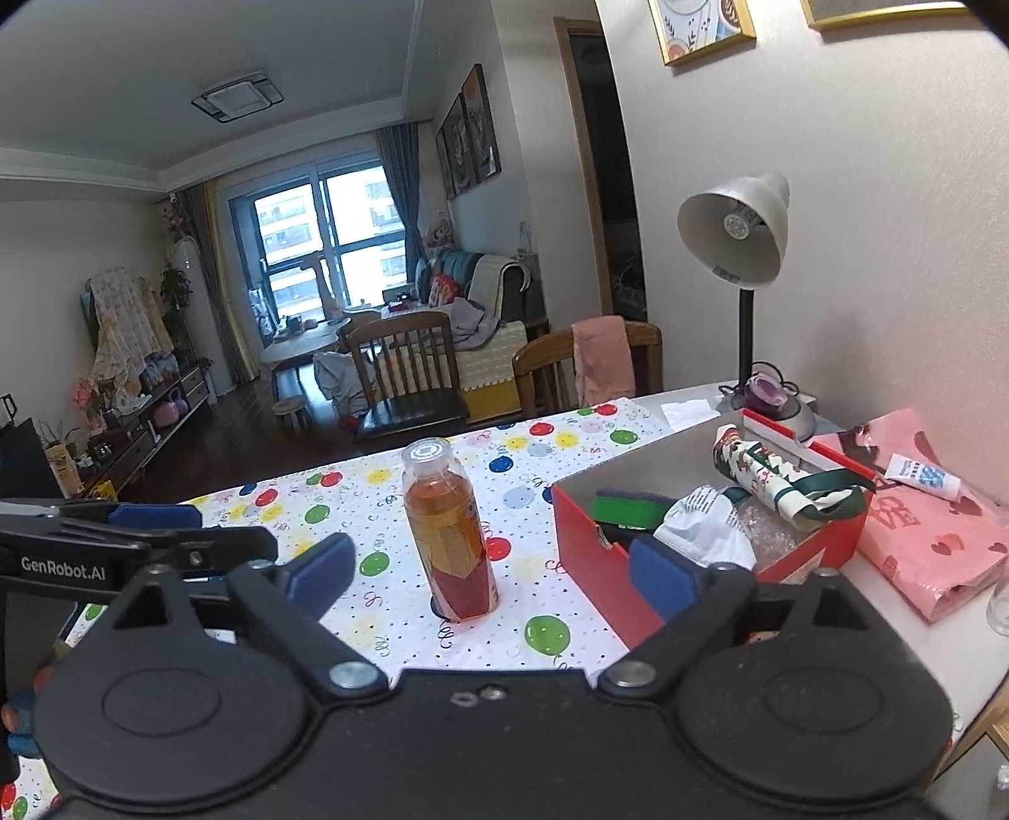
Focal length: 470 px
Q: quick one: does the desk lamp at <745, 253> move right or left to get to the orange drink bottle at <451, 530>?
A: left
Q: To place the green ribbon at <764, 470> at the red box at <600, 556>, which direction across the image would it travel, left or right?
A: left
Q: Is the orange drink bottle at <451, 530> narrow enough to fit between fingers with a 30 millimeters opening? Reply YES or NO.
A: NO
Q: Going by the image alone, is the green sponge at <631, 508> on the right or the left of the orange drink bottle at <451, 530>?
A: right
Q: Which side is the orange drink bottle at <451, 530> on compared to the crumpled white bag at <707, 524> in the image, right or left?
A: left
